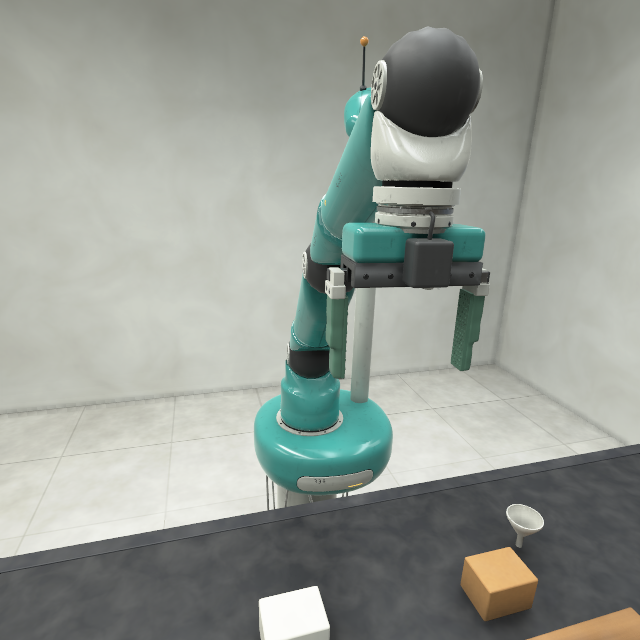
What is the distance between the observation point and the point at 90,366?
2.69m

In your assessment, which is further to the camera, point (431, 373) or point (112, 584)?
point (431, 373)

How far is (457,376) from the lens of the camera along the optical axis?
3323 mm

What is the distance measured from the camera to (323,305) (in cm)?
77.2

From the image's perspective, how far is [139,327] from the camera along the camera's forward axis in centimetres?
269.5

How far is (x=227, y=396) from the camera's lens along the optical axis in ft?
9.58

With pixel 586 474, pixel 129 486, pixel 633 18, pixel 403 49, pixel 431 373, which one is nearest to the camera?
pixel 403 49

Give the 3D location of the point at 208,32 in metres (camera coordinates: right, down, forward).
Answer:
(-0.607, -1.565, 2.315)

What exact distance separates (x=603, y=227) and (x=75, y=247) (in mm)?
3113

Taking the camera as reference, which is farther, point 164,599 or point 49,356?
point 49,356

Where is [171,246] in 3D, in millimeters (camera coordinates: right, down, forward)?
(-908, -449, 2599)

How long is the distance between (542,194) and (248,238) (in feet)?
6.76

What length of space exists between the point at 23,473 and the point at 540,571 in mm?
2358

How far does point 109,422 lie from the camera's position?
8.446 feet

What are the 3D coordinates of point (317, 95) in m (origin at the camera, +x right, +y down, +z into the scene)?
(-0.015, -1.353, 2.562)

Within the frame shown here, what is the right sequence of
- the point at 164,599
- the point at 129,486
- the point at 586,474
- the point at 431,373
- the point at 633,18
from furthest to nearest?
1. the point at 431,373
2. the point at 633,18
3. the point at 129,486
4. the point at 586,474
5. the point at 164,599

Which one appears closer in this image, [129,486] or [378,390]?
[129,486]

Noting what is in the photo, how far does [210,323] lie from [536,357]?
2.35 m

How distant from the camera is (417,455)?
2343 mm

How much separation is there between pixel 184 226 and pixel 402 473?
1.89 m

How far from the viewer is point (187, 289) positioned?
2704 millimetres

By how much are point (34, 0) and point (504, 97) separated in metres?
2.77

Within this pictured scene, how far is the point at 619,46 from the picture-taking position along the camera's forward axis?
238.2 cm
